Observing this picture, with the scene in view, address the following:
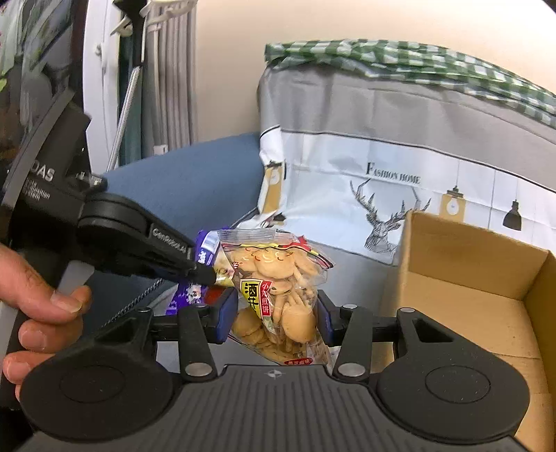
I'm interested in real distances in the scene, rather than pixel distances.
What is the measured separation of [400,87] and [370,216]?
32.1 centimetres

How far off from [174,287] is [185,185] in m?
0.153

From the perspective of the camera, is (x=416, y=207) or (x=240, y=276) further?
(x=416, y=207)

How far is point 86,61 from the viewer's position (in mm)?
632

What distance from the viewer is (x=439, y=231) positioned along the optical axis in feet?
1.074

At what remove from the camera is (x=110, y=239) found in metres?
0.124

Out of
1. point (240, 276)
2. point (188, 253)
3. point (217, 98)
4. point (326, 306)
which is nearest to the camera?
point (326, 306)

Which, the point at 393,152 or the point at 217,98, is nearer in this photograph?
the point at 393,152

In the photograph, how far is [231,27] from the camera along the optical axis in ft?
2.400

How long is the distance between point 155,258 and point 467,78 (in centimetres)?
69.4

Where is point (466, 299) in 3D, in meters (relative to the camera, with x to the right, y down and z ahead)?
(0.294, 0.102, 0.311)

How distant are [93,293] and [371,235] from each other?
509mm

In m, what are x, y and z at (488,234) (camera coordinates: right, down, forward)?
(0.314, 0.002, 0.287)

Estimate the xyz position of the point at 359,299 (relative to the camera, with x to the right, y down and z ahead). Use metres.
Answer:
(0.125, 0.098, 0.366)

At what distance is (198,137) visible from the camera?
997 millimetres

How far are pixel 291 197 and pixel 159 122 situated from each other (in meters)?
0.498

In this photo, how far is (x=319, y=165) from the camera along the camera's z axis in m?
0.601

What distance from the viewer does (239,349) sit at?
0.271 meters

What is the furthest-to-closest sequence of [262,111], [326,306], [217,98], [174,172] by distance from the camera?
[217,98], [262,111], [174,172], [326,306]

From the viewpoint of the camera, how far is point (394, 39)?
0.555 metres

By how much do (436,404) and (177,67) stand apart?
41.68 inches

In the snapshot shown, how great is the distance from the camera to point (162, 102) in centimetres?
76.9

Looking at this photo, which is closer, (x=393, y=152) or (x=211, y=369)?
(x=211, y=369)
